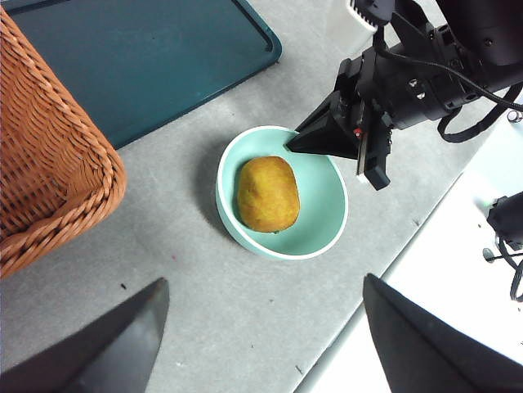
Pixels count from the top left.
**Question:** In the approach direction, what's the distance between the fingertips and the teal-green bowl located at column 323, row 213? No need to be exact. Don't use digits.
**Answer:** twenty-one centimetres

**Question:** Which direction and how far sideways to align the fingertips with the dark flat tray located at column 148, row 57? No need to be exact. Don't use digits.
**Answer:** twelve centimetres to the left

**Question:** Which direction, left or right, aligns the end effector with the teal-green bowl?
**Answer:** right

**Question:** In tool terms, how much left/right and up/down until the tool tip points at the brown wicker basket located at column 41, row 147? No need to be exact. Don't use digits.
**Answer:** seventeen centimetres to the left, one centimetre up

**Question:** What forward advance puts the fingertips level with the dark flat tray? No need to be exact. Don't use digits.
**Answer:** twenty-eight centimetres

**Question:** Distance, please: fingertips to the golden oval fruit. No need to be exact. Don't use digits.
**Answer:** nineteen centimetres

